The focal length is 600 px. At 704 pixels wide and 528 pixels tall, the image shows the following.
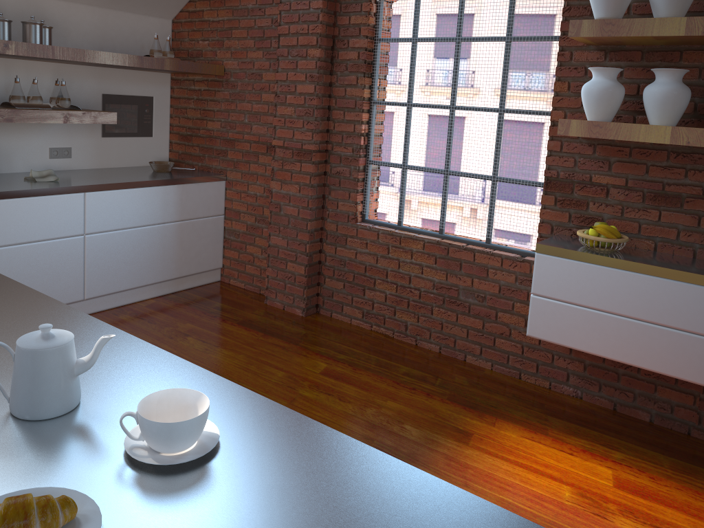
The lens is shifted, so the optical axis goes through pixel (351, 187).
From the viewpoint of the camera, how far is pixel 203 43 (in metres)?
4.80

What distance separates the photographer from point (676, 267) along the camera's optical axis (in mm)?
2650

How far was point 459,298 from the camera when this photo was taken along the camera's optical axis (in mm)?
3634

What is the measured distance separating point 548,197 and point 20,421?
9.08 ft

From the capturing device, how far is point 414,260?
3802 millimetres

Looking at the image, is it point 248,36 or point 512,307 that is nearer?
point 512,307

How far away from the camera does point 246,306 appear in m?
4.33

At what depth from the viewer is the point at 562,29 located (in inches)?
124

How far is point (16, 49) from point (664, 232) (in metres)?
3.60

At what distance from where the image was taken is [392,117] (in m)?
7.56

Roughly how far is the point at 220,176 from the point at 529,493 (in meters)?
3.17

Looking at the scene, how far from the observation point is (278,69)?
418 centimetres

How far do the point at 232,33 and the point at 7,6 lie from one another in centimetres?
149

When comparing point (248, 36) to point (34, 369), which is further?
point (248, 36)

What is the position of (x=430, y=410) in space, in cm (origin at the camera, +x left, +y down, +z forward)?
(-39, 111, 301)

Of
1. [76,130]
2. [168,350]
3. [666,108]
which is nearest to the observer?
[666,108]

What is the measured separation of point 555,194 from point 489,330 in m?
0.89

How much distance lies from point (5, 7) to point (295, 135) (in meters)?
2.06

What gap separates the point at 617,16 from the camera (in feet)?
8.90

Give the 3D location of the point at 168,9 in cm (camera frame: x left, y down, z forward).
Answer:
(147, -143, 485)

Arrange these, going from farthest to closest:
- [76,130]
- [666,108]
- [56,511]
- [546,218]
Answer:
[76,130], [546,218], [666,108], [56,511]

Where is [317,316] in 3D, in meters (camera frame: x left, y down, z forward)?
(0.24, 0.90, 4.22)

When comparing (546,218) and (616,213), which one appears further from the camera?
(546,218)
